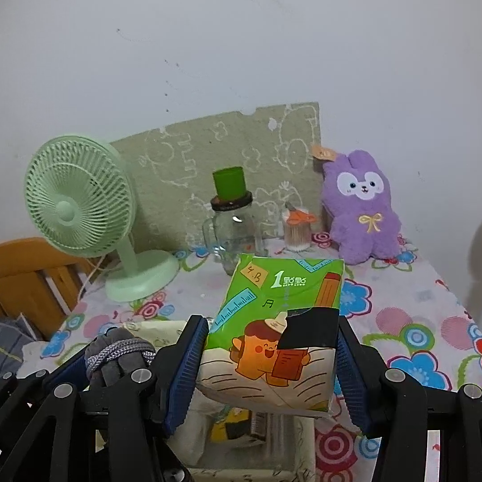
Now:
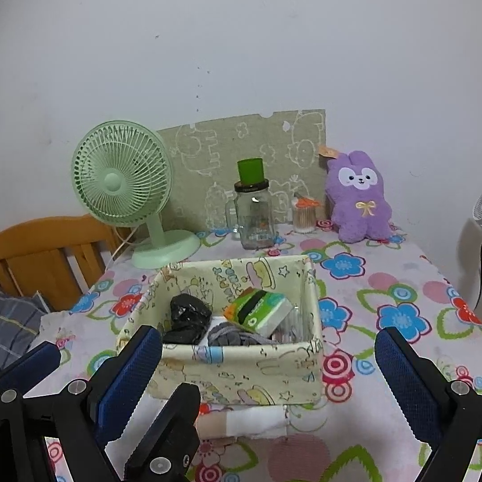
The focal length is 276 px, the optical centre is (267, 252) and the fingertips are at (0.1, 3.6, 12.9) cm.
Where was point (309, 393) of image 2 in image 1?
out of view
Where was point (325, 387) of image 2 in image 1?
[321, 476]
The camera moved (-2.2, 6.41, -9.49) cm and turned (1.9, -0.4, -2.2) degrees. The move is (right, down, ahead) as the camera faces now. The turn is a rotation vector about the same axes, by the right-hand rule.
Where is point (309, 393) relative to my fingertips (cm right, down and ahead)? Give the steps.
Same point in image 1: out of view, so can't triangulate
Depth by eye: about 24.5 cm
Right of the camera: about 4.1 cm
Down from the camera: about 14.0 cm
Offset = (right, down, depth) - fingertips = (4.1, 14.0, 24.5) - (0.1, 3.6, 12.9) = (4.0, 10.4, 11.6) cm
Between the fingers? no
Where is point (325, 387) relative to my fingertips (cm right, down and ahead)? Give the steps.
Same point in image 1: (321, 476)
Lens distortion: too large to triangulate
Depth by eye: about 27.7 cm
Right of the camera: about 6.5 cm
Down from the camera: about 15.1 cm
Offset = (right, down, depth) - fingertips = (6.5, 15.1, 27.7) - (0.1, 3.6, 12.9) = (6.4, 11.5, 14.8) cm
Between the fingers? no
